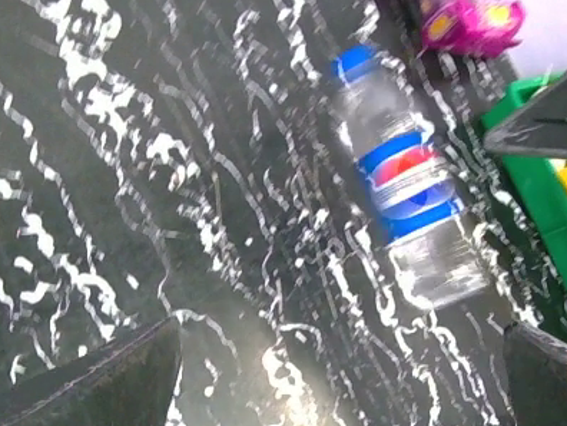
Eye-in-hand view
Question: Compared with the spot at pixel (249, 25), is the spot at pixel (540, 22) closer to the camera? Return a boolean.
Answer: false

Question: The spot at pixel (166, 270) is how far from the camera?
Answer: 0.424 m

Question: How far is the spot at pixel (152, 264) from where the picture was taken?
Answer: 0.420 m

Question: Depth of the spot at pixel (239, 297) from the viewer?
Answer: 0.445 m

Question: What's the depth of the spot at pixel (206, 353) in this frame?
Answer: 0.414 m

